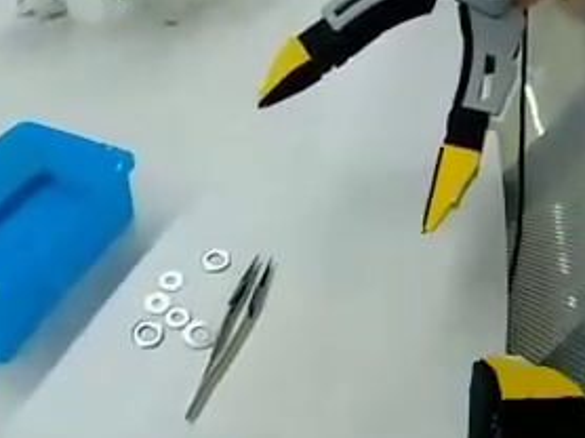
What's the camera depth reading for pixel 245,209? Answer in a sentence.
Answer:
I'd say 33.5 centimetres.
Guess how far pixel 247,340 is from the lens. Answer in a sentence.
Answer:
It's about 25.4 centimetres away.
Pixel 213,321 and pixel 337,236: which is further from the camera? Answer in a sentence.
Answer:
That would be pixel 337,236.
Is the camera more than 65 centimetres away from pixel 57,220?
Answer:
no
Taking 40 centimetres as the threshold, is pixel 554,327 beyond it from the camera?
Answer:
no
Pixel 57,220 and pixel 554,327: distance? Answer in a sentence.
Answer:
I'd say 37.3 centimetres.
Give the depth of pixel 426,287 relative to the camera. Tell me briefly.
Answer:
Roughly 29.4 centimetres from the viewpoint.
